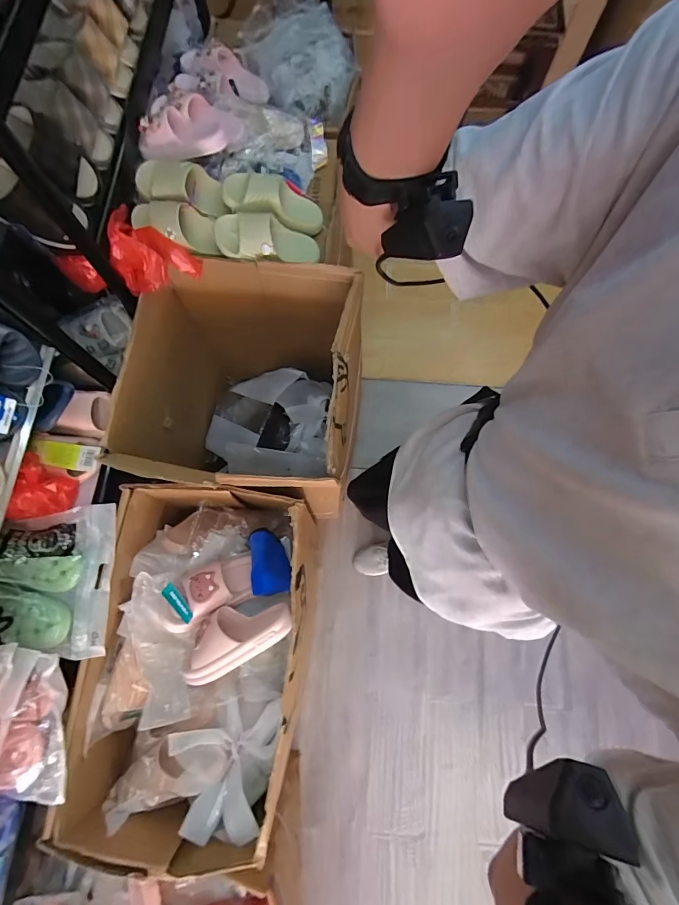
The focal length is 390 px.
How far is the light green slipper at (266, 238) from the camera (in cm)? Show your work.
Opposite edges: (214, 234), (316, 241)
Actual size across the view: about 23.8 cm
Apparent size = sqrt((316 - 214)^2 + (241 - 234)^2) = 102 px
Distance from the camera = focal length * actual size / apparent size = 390 * 23.8 / 102 = 91.0 cm
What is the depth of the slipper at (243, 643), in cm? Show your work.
Opposite edges: (184, 673), (290, 609)
Actual size across the view: about 26.9 cm
Apparent size = sqrt((290 - 184)^2 + (673 - 609)^2) = 124 px
Distance from the camera = focal length * actual size / apparent size = 390 * 26.9 / 124 = 84.6 cm
